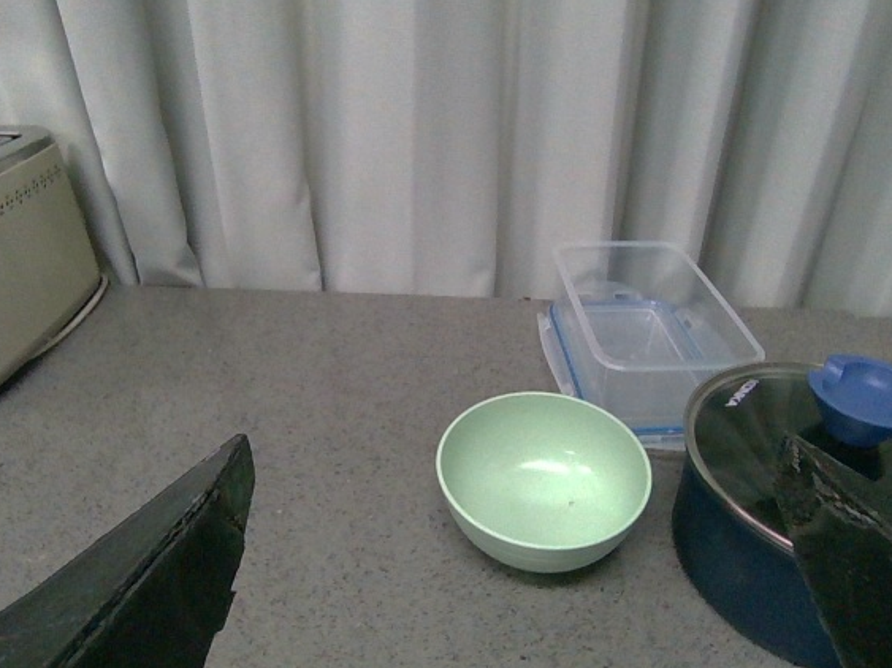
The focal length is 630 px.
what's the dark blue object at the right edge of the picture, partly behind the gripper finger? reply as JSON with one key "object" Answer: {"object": "pot with a glass lid"}
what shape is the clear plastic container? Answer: rectangular, open-topped box
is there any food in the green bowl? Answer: No, the green bowl is empty.
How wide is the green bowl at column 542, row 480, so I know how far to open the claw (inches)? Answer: 5.1
